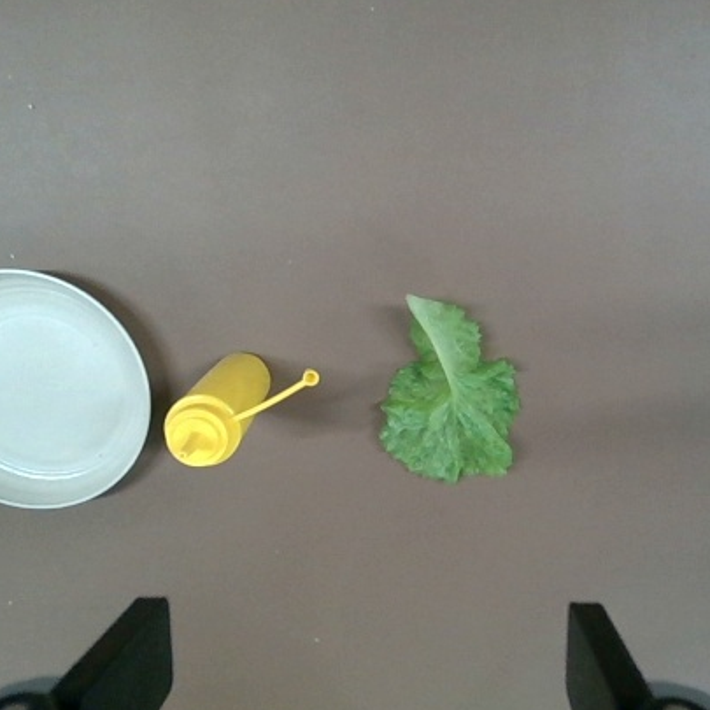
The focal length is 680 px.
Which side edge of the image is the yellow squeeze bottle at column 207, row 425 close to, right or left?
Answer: Left
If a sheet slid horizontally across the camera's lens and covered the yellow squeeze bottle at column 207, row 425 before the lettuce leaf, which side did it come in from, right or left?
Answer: Left
